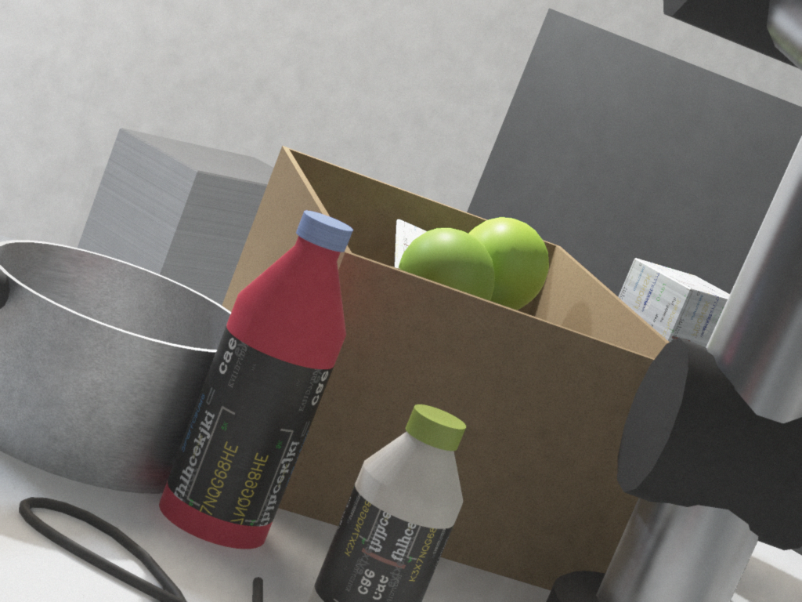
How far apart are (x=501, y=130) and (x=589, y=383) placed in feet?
2.130

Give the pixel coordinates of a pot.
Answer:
[95, 371]

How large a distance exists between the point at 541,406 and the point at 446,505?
201mm

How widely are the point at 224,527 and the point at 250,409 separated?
0.236 ft

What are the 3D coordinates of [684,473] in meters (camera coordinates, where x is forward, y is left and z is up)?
(0.931, -0.161, -0.098)

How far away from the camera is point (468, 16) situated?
4735mm

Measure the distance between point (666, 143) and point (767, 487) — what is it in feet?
2.182

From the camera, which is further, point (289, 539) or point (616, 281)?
point (616, 281)

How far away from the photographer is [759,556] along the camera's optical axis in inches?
54.07

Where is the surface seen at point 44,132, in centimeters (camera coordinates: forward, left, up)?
(428.6, 93.4, 44.0)

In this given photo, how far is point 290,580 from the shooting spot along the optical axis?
93.3 centimetres

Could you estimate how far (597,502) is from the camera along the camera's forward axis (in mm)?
1077

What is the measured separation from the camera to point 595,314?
128.5 cm

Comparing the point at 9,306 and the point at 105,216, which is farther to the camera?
the point at 105,216

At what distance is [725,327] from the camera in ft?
3.116

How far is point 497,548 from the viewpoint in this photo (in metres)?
1.073

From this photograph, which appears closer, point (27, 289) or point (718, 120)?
point (27, 289)

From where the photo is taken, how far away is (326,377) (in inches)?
37.18
